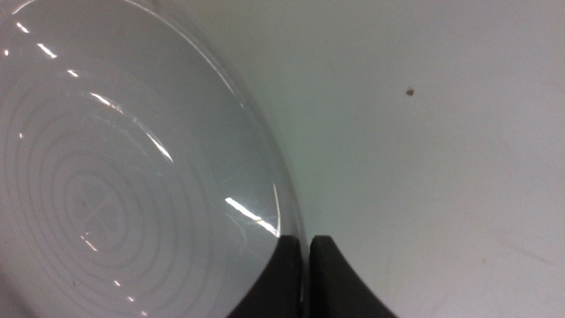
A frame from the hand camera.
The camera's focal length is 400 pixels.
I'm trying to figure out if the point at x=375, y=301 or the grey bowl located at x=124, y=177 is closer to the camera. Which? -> The point at x=375, y=301 is nearer the lens.
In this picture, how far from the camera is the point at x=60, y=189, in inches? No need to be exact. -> 7 inches from the camera.
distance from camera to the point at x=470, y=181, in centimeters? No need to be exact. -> It's 18 centimeters away.
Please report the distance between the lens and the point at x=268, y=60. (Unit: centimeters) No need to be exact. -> It's 19 centimeters away.
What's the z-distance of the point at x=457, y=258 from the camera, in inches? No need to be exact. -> It's roughly 7 inches from the lens.
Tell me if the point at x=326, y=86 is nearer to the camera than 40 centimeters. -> Yep
